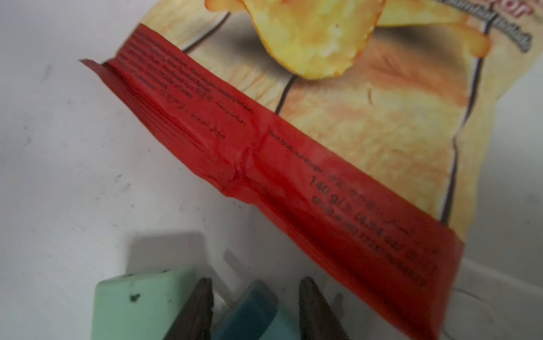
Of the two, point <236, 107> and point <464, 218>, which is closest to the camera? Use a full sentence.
For point <236, 107> versus point <464, 218>, closer to the camera is point <464, 218>.
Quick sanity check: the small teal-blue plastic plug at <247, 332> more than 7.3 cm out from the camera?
yes
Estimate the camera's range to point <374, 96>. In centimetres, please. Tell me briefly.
By my estimate, point <374, 96> is 9.0 cm from the camera.
